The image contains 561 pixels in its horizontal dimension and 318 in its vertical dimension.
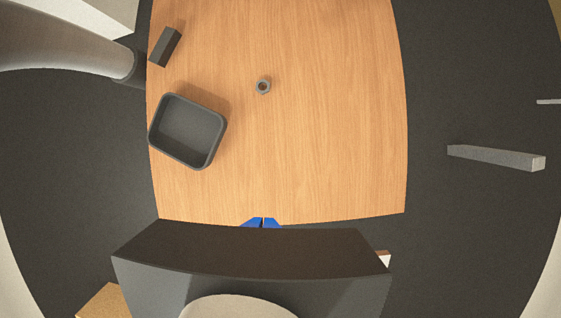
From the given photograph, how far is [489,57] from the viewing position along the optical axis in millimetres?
1195

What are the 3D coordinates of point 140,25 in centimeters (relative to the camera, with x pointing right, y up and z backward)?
(-99.0, 94.1, -118.2)

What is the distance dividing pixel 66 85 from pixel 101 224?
1217mm

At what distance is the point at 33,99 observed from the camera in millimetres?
1226

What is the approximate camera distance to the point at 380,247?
1.388 m

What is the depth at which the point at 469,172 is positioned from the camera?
1322 millimetres

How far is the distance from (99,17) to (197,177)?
1.349m

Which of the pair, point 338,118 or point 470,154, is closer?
point 338,118

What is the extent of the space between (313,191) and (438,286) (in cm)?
203.1

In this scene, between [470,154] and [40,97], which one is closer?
[470,154]

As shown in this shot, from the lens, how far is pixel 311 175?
1.421 feet

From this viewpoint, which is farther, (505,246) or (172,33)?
(505,246)

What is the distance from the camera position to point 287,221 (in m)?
0.445

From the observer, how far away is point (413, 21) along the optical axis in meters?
1.182

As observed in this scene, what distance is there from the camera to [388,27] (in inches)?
15.42

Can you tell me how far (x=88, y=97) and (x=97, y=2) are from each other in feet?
2.578

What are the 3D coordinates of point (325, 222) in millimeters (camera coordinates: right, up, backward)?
(284, -401, -1360)
